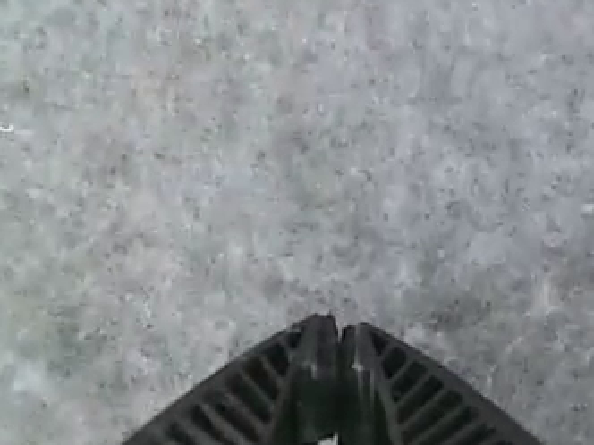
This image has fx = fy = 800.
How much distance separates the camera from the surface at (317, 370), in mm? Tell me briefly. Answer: That's 121 millimeters.
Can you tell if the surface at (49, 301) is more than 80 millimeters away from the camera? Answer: yes
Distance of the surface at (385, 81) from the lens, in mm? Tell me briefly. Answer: Roughly 148 millimeters from the viewpoint.
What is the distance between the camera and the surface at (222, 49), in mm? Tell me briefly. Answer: It's roughly 150 millimeters from the lens.
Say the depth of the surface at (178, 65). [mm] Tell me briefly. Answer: About 150 millimeters from the camera.
